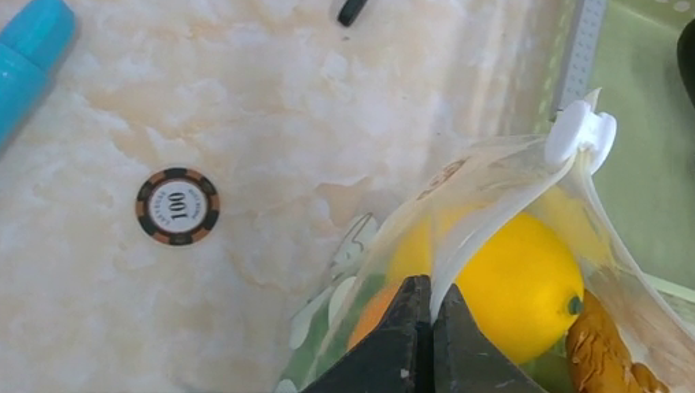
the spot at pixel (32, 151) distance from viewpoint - 0.310 m
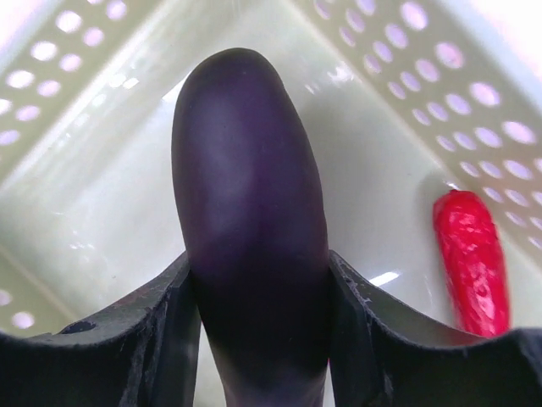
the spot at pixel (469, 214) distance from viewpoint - 0.149 m
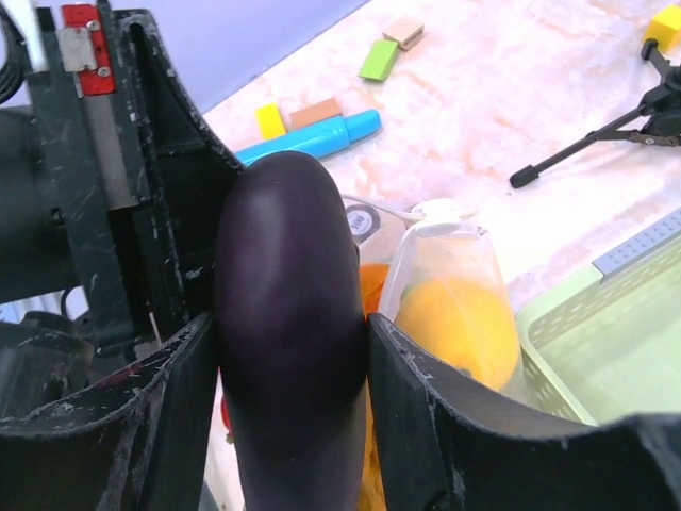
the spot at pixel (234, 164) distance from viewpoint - 0.144 m
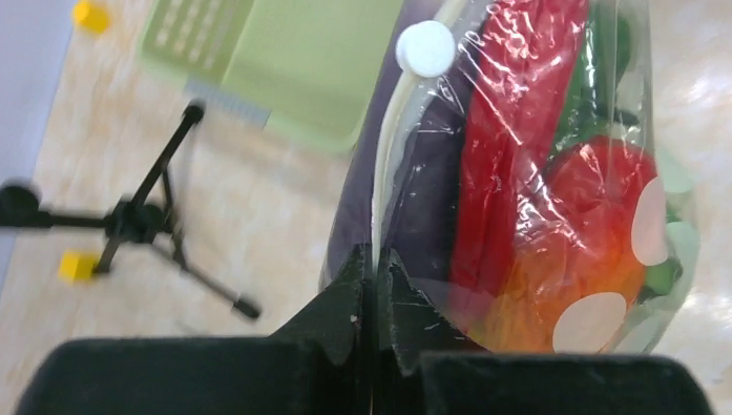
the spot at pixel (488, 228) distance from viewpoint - 0.155 m
